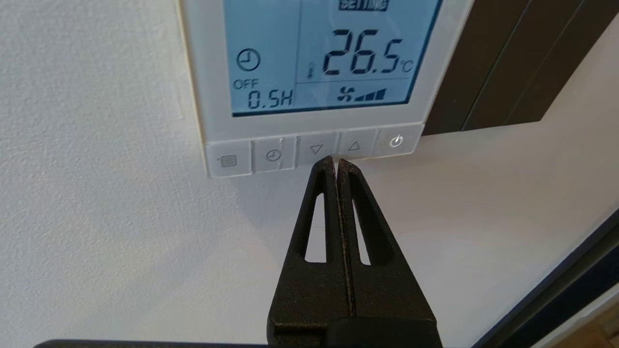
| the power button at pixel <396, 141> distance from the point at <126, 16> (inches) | 4.0 |
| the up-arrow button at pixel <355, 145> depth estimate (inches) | 4.8 |
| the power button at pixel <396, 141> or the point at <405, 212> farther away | point at <405, 212> |
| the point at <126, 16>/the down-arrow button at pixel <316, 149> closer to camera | point at <126, 16> |
